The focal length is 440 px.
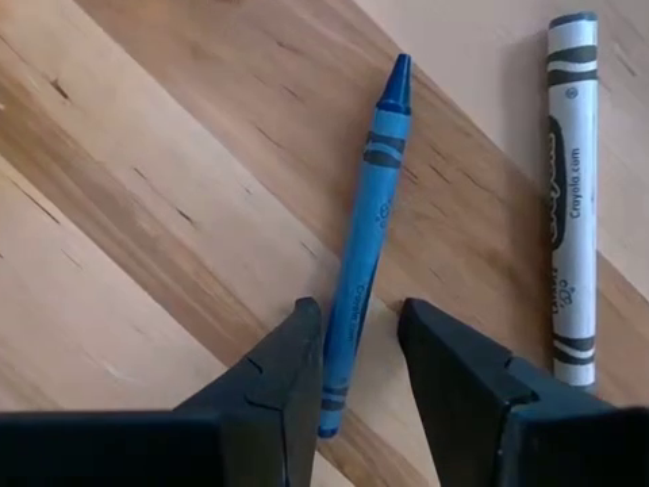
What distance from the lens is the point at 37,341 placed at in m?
0.114

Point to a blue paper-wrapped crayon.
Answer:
(364, 232)

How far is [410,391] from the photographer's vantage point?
0.337ft

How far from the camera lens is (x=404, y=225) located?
3.66 inches

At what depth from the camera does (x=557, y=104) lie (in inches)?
3.23

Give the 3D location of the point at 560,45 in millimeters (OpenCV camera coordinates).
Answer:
(43, -36, 79)

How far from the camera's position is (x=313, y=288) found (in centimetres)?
10.0

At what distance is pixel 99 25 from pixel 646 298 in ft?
0.418

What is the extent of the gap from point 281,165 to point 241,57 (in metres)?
0.023

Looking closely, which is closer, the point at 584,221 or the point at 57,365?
the point at 584,221

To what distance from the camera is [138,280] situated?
105 millimetres

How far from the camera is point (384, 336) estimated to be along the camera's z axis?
10.0cm

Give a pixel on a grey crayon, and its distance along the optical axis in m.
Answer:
(571, 190), 0.084 m

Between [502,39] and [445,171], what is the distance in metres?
0.026

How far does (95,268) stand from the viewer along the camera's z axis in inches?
4.18

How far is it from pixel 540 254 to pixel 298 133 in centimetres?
5.6

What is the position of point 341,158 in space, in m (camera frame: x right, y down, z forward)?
(0.004, -0.018, 0.091)

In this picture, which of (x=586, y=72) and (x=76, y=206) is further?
(x=76, y=206)
